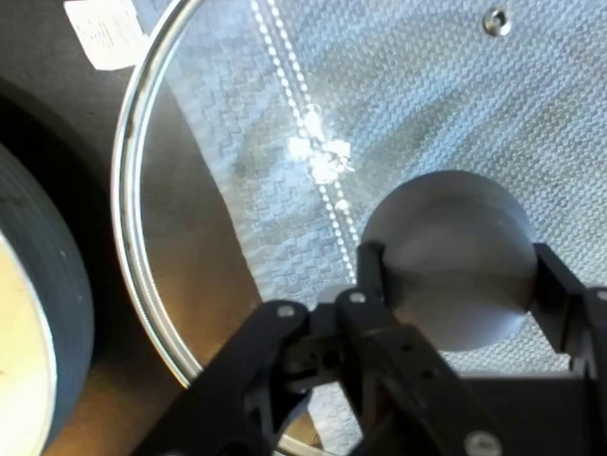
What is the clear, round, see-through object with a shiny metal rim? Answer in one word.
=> Lid
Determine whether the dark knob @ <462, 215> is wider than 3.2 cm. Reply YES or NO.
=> YES.
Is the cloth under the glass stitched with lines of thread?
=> Yes, two lines of pale stitching run along the cloth.
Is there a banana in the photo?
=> No, there is no banana in view.
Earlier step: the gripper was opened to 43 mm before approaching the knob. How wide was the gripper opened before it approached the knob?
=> The gripper was opened to 43 mm.
